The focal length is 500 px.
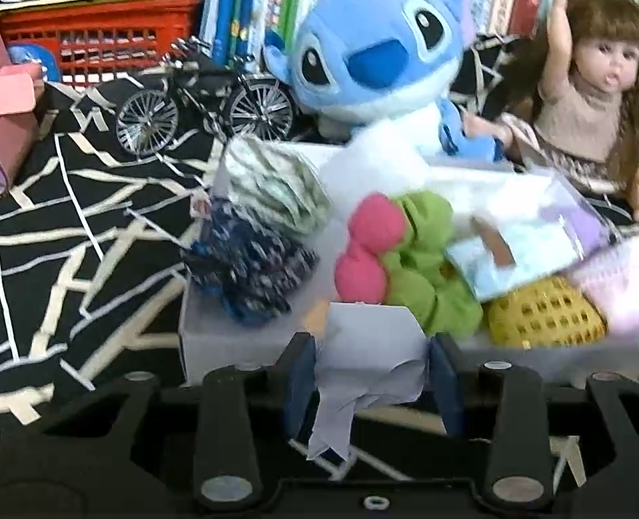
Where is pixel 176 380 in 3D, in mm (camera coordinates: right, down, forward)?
(-73, 61, 240)

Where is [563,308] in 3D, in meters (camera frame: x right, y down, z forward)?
(0.138, 0.030, 0.258)

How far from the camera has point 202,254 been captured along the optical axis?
253 mm

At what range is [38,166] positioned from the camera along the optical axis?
0.400 meters

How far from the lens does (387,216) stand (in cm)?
27.0

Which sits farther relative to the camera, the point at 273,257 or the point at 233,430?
the point at 273,257

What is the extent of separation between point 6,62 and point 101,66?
10.0 centimetres

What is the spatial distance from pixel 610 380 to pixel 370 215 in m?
0.196

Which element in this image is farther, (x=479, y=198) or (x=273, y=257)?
(x=479, y=198)

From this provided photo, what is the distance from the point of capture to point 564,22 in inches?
15.69

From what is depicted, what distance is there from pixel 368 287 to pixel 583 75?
343 millimetres

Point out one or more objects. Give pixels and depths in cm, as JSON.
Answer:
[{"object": "white box", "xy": [219, 345], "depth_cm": 22.3}, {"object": "pale lilac cloth", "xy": [362, 372], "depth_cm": 14.5}]

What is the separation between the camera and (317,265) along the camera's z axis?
324 mm

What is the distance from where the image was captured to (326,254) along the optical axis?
33.6cm

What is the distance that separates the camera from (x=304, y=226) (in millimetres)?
320

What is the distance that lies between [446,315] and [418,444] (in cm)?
7.5

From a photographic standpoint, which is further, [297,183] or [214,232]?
[297,183]

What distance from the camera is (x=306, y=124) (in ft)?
1.618
